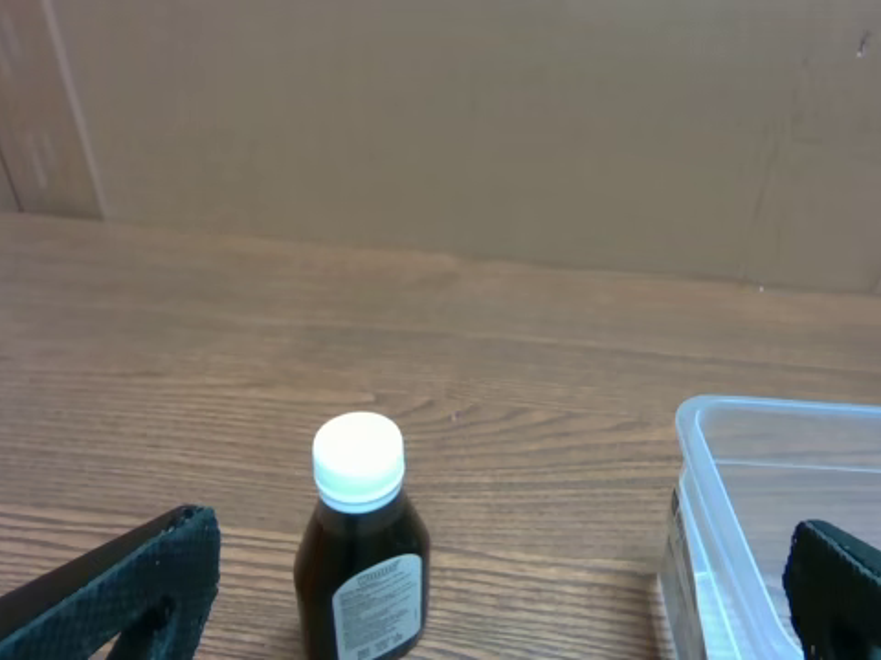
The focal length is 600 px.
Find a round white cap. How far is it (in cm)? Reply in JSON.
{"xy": [358, 448], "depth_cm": 19.5}
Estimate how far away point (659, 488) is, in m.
0.35
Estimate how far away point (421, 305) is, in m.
0.52
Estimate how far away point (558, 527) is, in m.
0.32
